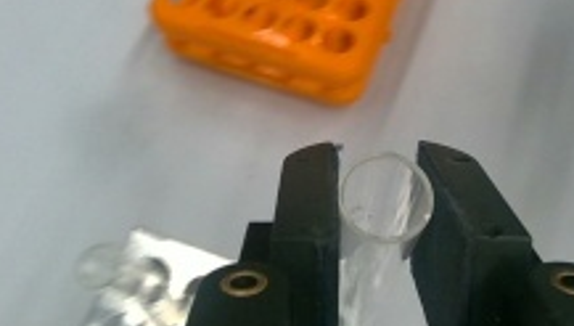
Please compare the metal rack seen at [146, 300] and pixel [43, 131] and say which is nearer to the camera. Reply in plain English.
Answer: Looks like the metal rack seen at [146, 300].
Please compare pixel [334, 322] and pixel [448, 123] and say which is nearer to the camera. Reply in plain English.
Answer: Looks like pixel [334, 322].
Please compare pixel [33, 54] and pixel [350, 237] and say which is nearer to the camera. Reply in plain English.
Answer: Looks like pixel [350, 237].
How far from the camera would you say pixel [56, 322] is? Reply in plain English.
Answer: About 29.6 centimeters.
